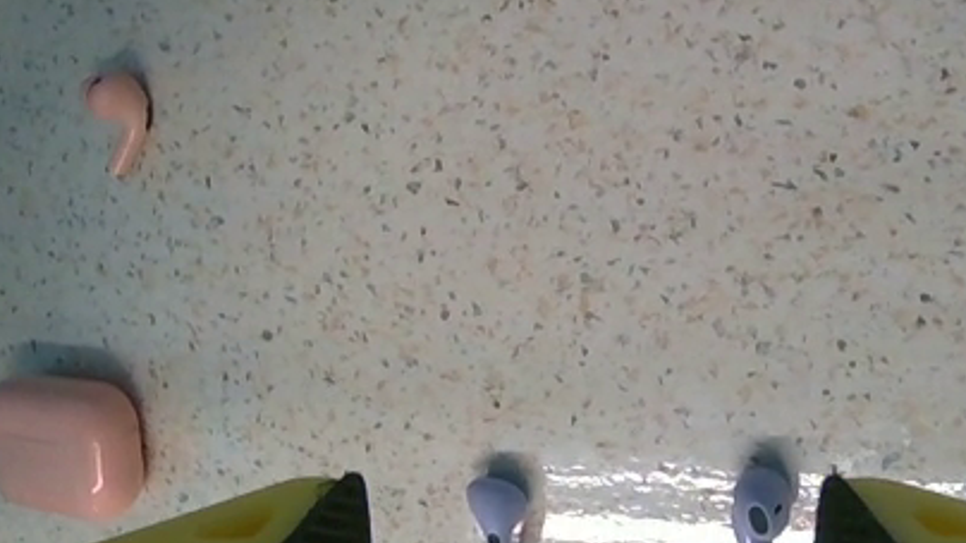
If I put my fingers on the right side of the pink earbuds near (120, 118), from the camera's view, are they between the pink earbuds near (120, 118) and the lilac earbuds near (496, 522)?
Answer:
yes
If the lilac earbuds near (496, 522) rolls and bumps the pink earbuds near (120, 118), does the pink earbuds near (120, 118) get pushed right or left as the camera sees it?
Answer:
left
